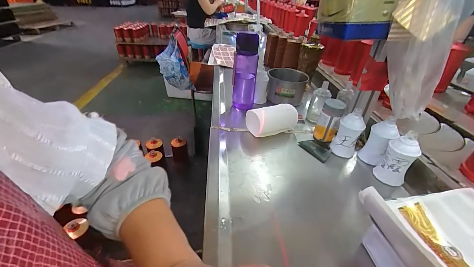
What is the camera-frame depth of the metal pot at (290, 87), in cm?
76.6
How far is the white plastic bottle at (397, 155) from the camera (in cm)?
45.8
